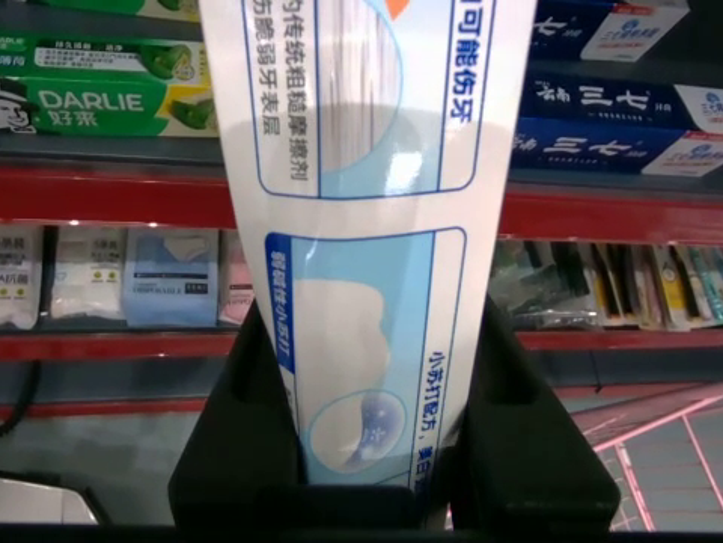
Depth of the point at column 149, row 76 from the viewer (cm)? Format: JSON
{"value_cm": 26.4}
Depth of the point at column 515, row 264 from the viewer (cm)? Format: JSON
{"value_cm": 79.0}
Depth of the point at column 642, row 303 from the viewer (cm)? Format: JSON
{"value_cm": 88.2}
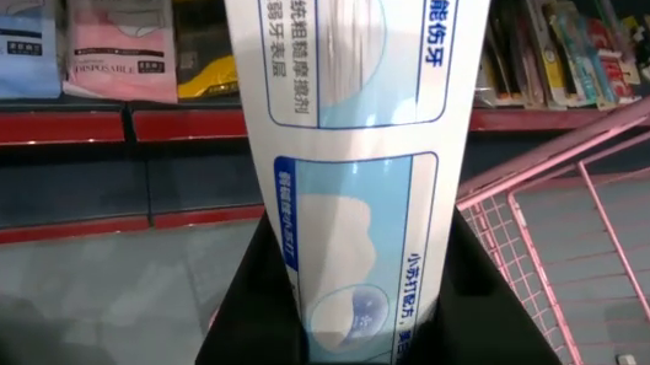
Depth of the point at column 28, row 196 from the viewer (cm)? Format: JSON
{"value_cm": 76.4}
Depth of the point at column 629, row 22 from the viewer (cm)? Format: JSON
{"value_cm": 95.6}
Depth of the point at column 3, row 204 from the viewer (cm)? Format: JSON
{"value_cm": 74.7}
